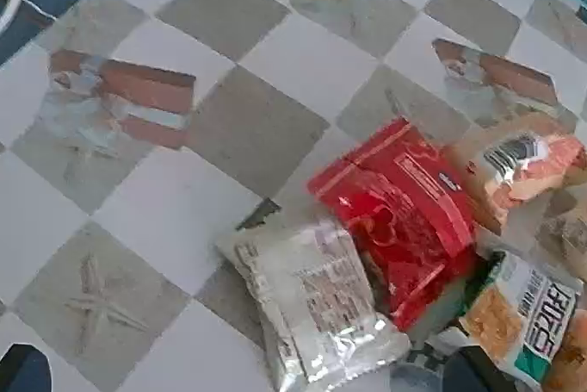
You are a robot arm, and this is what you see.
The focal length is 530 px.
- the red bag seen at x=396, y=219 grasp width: 6 centimetres
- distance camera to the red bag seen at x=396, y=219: 23 centimetres
